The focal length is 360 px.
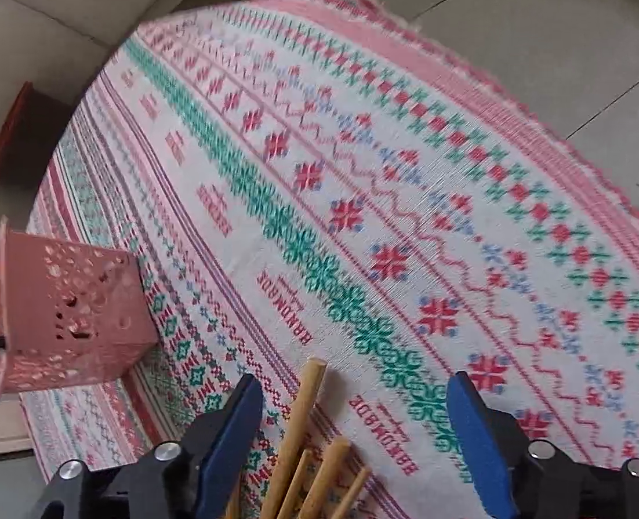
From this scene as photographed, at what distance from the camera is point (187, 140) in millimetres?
212

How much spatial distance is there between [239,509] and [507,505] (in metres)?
0.155

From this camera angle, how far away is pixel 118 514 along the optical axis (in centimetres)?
6.2

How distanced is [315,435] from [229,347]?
0.198 ft

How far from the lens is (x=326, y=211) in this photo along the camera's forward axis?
0.510 feet

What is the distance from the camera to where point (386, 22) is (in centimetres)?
16.8

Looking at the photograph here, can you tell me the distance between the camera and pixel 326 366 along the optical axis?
145 millimetres

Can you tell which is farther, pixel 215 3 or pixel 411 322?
pixel 215 3

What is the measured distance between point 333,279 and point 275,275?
0.097ft

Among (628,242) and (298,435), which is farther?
(298,435)

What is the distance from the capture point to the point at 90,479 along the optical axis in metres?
0.064

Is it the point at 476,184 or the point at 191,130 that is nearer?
the point at 476,184

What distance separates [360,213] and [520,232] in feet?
0.212

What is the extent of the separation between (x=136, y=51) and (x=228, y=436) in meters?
0.358

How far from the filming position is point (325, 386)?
0.144 metres

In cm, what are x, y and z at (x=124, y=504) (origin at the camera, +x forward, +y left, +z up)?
(6.2, 4.9, -5.7)

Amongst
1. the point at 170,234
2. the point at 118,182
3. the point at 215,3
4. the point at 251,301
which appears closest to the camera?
the point at 251,301

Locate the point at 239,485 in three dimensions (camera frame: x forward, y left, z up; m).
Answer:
(0.157, 0.045, -0.117)

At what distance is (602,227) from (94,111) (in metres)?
0.403

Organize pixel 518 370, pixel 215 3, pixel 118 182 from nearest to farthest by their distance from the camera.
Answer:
pixel 518 370
pixel 118 182
pixel 215 3

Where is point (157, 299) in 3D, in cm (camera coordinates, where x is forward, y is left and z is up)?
(20.1, 9.9, -2.2)

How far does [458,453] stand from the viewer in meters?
0.114

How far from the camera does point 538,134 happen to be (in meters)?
0.119
